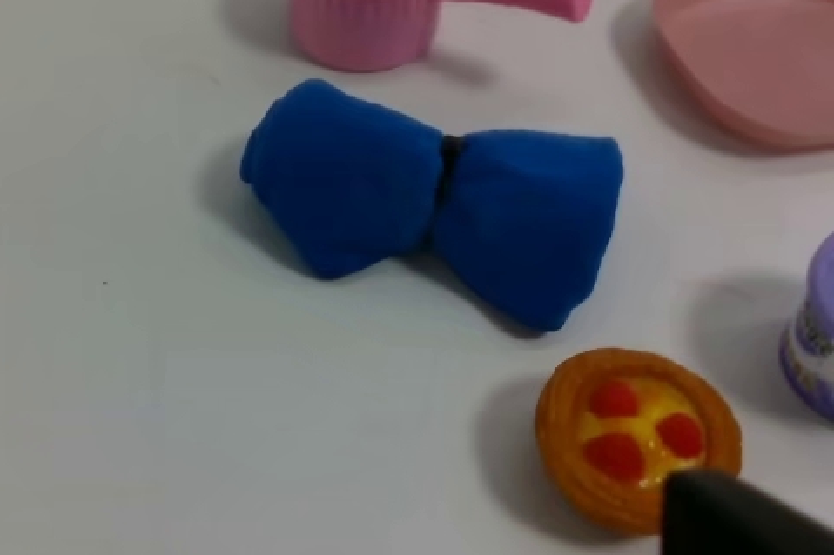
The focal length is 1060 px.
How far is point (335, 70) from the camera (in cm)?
58.8
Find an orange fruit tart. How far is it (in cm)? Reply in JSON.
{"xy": [638, 437], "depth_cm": 38.7}
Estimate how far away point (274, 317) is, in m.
0.47
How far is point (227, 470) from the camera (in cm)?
42.4
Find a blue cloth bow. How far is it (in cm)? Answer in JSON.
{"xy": [437, 199], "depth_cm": 45.8}
